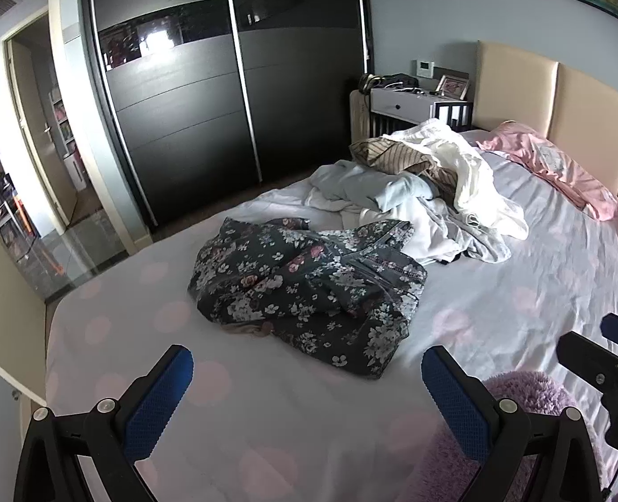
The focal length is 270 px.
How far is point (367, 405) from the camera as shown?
304 mm

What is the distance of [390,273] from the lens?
0.441 meters

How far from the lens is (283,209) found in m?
0.618

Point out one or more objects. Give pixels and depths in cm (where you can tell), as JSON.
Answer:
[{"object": "beige headboard", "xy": [591, 113]}, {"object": "dark floral garment", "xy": [307, 286], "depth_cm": 41.8}, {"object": "nightstand", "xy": [408, 104], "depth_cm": 109.7}, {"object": "doorway", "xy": [26, 144]}, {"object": "bed", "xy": [506, 304], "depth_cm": 37.5}, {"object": "dark sliding wardrobe", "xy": [218, 99], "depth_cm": 113.1}]

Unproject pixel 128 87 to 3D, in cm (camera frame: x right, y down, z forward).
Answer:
(-79.0, -74.6, 85.8)

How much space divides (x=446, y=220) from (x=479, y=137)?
0.793 meters

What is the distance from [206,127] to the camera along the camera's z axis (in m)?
1.181

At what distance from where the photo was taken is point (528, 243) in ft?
1.566

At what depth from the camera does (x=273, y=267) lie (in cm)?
42.6

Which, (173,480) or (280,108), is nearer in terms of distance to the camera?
(173,480)

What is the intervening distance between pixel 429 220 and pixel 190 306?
0.472 m

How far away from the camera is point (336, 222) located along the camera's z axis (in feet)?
1.860

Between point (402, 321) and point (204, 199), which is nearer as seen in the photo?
point (402, 321)

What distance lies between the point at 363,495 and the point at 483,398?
275mm

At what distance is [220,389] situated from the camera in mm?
333

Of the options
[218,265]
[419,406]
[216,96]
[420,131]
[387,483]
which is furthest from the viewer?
[216,96]

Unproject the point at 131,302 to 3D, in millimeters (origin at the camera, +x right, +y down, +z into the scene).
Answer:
(-362, 98, 467)

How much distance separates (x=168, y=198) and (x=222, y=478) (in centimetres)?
132.2
